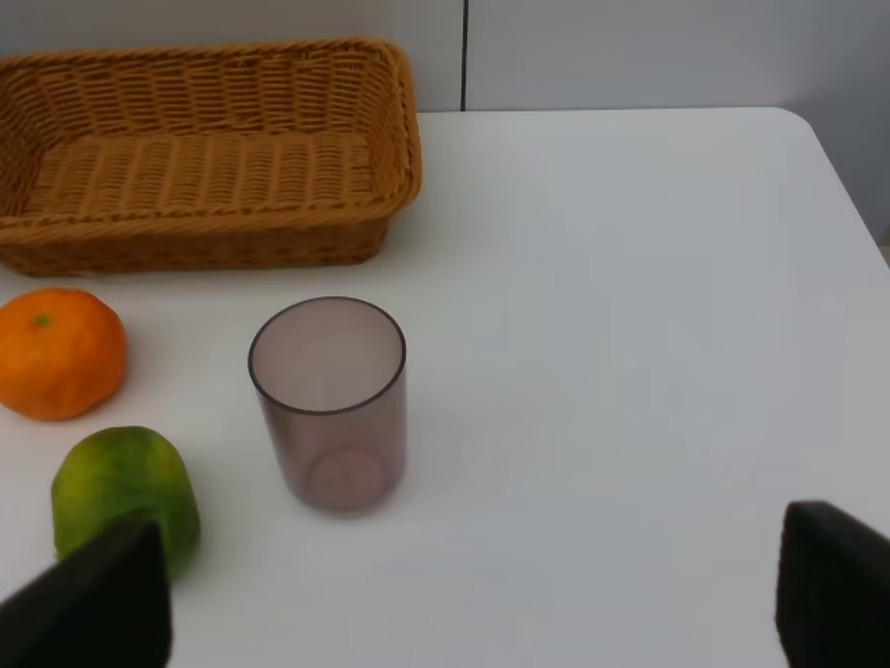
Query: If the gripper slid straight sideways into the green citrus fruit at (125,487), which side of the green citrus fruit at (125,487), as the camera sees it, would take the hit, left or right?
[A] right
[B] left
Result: [A]
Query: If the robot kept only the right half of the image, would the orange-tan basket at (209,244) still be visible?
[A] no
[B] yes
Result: [A]
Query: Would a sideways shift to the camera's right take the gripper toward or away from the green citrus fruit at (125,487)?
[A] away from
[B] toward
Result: [A]
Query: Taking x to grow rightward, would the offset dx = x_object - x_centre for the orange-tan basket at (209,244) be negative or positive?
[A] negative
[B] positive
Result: [A]
